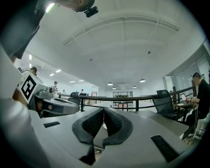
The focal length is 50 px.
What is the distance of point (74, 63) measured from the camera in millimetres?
3068

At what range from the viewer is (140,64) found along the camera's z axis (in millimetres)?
3447

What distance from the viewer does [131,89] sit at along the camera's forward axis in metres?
6.732

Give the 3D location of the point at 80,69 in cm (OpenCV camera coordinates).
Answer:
(-192.1, -108.2, 358.4)

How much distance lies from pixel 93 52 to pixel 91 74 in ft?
7.019

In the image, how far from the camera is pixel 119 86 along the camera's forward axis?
6.603m

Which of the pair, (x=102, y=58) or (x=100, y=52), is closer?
(x=100, y=52)

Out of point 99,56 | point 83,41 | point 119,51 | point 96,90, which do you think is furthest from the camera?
point 96,90

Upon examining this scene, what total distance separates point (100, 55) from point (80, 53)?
4.106ft

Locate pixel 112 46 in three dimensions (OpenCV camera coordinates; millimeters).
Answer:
(397, -2013, 2339)

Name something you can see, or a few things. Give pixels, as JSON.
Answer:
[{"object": "white plate", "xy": [105, 126]}]

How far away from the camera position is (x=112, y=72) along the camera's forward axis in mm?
4822

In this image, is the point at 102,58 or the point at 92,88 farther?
the point at 92,88

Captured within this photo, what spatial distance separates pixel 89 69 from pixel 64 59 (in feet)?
6.700

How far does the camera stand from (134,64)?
356.3cm

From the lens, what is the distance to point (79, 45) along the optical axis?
84.72 inches

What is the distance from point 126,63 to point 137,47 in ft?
4.787

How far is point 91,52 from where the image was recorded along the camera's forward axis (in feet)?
8.982
